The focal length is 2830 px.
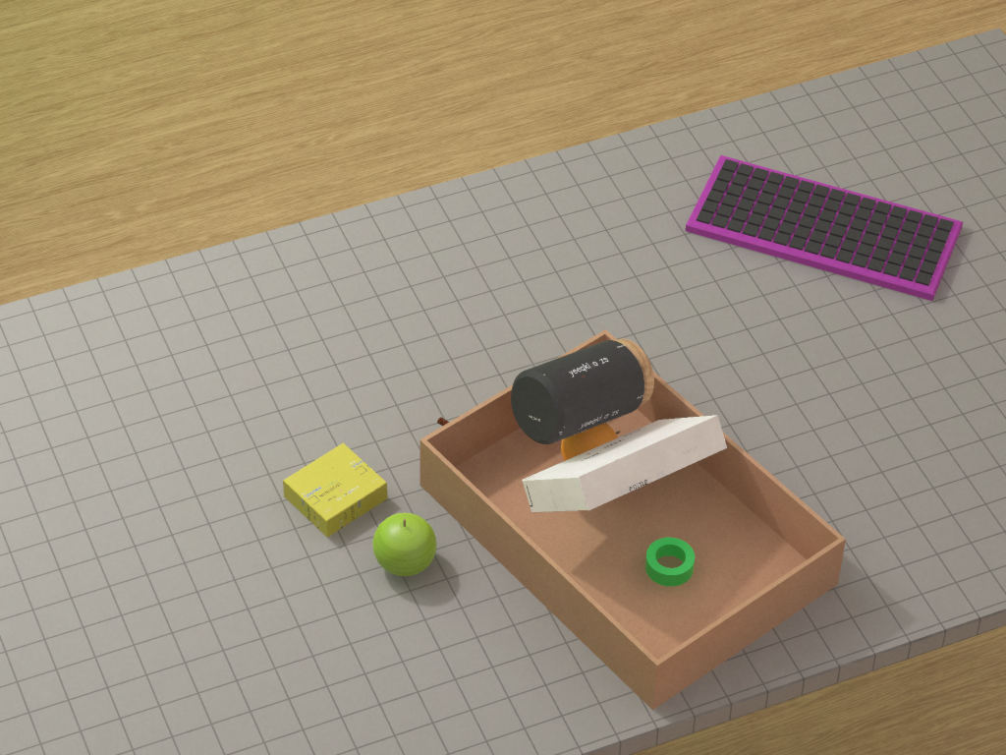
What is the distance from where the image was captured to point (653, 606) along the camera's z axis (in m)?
2.953

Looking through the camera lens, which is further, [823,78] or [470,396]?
[823,78]

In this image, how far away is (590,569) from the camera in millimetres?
2984

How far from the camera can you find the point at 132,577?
2968mm

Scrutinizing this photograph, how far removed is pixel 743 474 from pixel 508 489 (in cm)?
25.3

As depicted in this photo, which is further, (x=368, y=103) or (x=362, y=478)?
(x=368, y=103)

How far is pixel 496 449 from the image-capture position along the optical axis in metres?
3.094

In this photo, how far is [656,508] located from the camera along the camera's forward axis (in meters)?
3.042

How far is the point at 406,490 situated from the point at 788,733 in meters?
0.838

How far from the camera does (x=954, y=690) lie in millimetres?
3712

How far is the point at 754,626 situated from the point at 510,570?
26.6 cm

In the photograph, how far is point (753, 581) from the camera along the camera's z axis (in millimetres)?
2977

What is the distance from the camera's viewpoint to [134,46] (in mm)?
4542

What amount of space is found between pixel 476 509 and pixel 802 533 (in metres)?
0.343

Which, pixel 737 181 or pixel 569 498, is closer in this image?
pixel 569 498

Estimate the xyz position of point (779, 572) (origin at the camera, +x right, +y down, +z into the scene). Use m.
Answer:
(0.291, 0.205, 2.986)

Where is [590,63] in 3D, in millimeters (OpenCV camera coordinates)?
(141, -502, 4536)
